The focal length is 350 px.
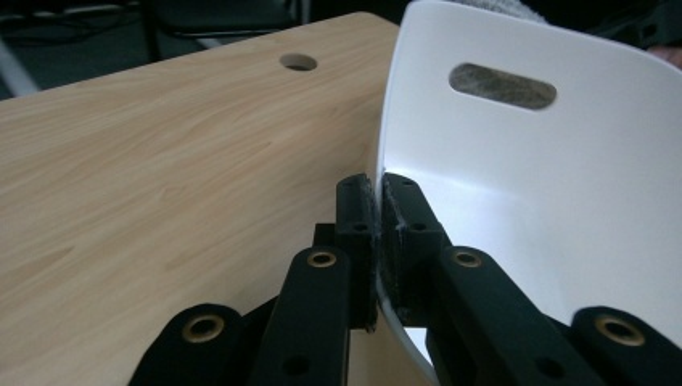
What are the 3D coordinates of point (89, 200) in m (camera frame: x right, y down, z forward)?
(-0.188, 0.005, 0.258)

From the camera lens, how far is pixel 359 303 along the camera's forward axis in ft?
0.27

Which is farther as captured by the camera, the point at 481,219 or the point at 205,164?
the point at 205,164

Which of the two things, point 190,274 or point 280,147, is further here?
point 280,147

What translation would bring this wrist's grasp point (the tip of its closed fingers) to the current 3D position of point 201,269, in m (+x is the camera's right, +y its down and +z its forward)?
(-0.103, 0.043, 0.121)

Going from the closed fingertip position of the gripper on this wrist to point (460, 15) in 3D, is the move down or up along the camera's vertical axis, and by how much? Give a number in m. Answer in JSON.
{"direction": "up", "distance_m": 0.125}

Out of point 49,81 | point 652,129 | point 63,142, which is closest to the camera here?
point 652,129

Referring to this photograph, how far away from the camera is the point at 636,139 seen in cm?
21.8

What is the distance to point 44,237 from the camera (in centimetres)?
23.2

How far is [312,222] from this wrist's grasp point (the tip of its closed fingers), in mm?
166

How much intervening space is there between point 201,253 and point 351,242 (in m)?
0.19

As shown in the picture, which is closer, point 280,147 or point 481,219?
point 481,219

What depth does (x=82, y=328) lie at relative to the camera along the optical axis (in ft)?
0.65

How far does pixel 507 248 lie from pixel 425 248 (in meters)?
0.21

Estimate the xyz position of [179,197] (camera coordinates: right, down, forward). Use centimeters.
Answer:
(-12.7, 0.3, 27.4)

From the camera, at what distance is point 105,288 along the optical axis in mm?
215

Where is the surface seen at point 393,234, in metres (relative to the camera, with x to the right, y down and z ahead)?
(0.012, 0.009, 0.082)

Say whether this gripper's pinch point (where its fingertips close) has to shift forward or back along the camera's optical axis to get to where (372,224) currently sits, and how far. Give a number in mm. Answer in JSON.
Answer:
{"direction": "back", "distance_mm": 29}

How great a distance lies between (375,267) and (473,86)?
0.23m

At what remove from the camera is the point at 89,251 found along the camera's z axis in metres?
0.23

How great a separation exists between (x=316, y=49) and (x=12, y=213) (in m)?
0.39

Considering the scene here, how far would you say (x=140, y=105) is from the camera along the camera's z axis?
345mm

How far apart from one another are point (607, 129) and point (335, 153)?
0.21 m

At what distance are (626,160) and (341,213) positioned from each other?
230mm

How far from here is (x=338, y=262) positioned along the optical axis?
72 millimetres

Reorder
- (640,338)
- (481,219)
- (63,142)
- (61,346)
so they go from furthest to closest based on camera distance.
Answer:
1. (63,142)
2. (481,219)
3. (61,346)
4. (640,338)

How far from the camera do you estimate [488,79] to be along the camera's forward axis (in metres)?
0.27
